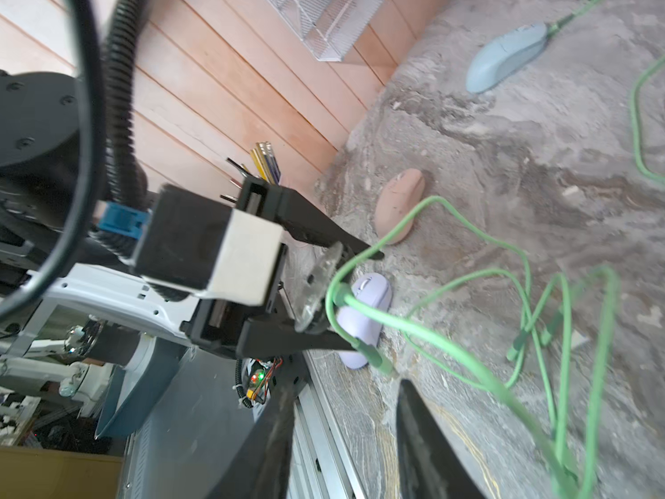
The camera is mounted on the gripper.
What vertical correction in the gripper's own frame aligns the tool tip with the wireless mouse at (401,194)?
Down 5.7 cm.
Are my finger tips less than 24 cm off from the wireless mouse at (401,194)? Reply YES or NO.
NO.
